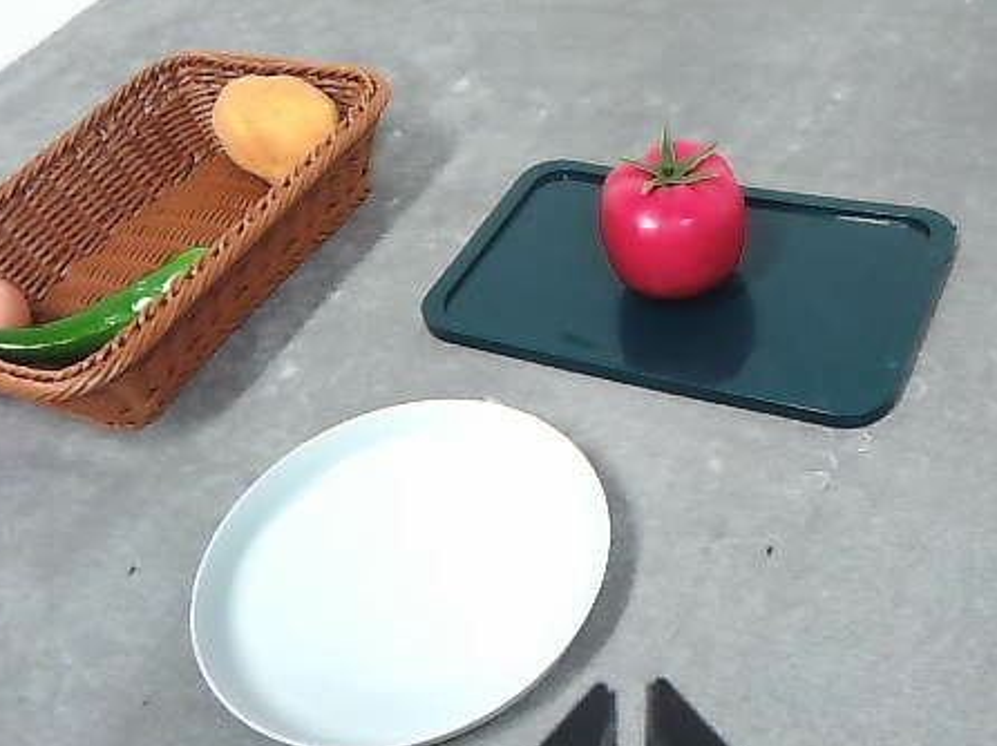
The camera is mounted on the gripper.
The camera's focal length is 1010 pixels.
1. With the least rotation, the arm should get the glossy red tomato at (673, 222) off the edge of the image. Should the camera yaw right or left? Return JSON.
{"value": "left"}
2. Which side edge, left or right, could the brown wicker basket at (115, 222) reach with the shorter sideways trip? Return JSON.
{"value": "left"}
